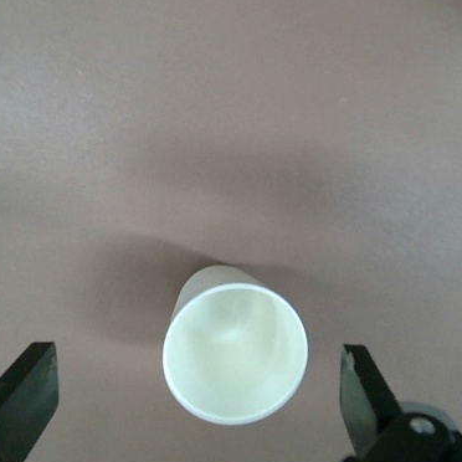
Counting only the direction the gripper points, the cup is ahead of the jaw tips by 16 cm.
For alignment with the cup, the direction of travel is right.
